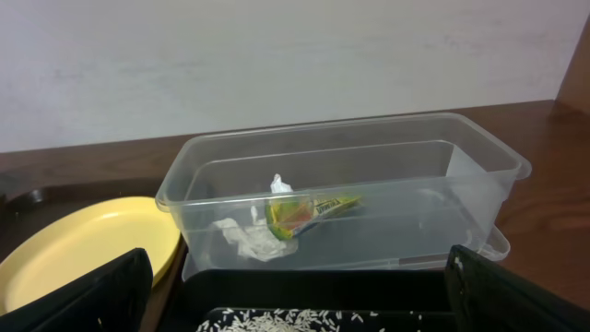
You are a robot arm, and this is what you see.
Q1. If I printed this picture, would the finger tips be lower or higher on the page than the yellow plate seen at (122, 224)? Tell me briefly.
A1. In the picture, the finger tips appear lower than the yellow plate seen at (122, 224).

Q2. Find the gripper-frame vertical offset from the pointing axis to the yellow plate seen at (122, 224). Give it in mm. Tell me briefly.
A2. It's 158 millimeters down.

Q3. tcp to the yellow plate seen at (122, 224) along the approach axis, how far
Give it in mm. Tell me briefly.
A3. Close to 243 millimeters.

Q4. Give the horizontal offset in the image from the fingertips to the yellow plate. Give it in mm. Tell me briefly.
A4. 221 millimeters left, more or less.

